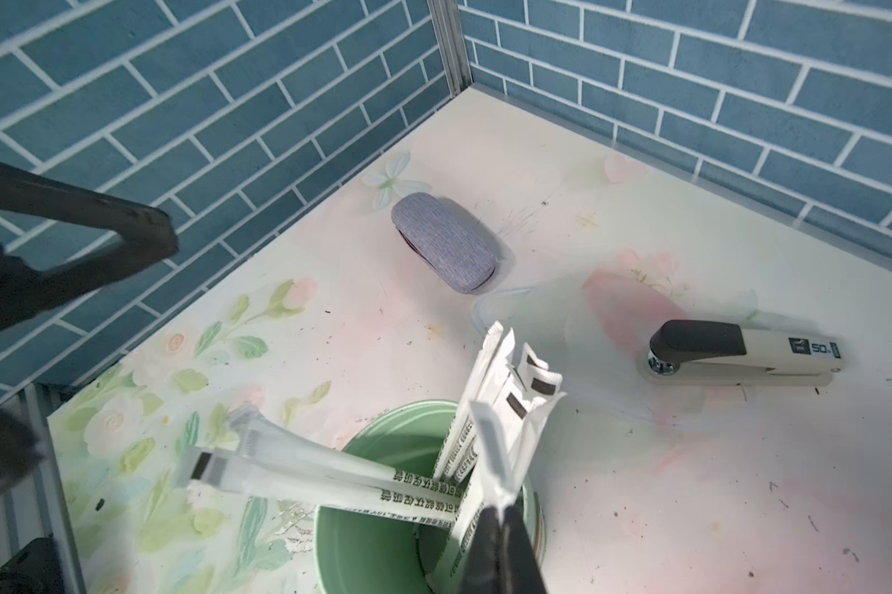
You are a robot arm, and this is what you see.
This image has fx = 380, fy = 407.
Question: What sign is the stapler's horizontal offset from centre if leftward counts as positive, negative or positive? Format: JSON
Answer: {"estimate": "negative"}

Question: Which side should I shove the stapler from, right or left, so it slides out of the frame across the more distant side edge? Format: JSON
Answer: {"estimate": "right"}

